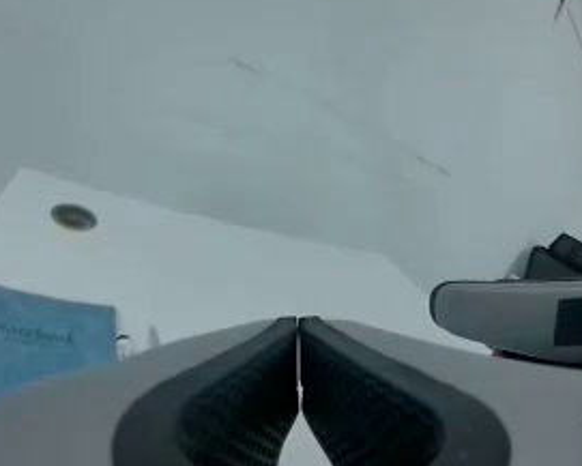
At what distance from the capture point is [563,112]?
146.2cm

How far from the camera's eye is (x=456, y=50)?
92.9 centimetres

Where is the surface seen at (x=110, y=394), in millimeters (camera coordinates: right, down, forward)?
(-40, 38, 68)

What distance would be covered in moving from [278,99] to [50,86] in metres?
0.541

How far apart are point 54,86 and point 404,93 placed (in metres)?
0.970

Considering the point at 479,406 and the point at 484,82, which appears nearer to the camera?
the point at 479,406

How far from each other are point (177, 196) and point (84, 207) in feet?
1.145

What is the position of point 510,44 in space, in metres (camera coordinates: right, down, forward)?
(0.913, -0.731, 1.024)

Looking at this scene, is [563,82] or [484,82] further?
[563,82]

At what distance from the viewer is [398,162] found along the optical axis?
107.4 cm

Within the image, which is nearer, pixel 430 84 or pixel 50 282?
pixel 50 282

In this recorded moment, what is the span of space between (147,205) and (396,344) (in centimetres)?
56.8

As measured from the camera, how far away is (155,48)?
1.973 feet

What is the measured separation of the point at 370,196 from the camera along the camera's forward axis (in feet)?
3.600

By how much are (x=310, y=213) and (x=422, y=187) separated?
1.600ft

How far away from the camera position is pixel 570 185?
6.423 ft

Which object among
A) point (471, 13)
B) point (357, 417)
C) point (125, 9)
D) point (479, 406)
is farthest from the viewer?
point (471, 13)

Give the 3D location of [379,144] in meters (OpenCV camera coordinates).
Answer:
(0.287, -0.279, 1.001)

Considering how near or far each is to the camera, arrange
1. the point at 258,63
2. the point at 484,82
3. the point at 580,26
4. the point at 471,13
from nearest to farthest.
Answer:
1. the point at 258,63
2. the point at 471,13
3. the point at 484,82
4. the point at 580,26

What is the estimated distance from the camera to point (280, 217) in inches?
38.69

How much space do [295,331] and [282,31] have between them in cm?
77.5

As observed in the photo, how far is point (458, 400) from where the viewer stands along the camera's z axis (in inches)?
2.39

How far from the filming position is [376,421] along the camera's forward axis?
7.8 centimetres
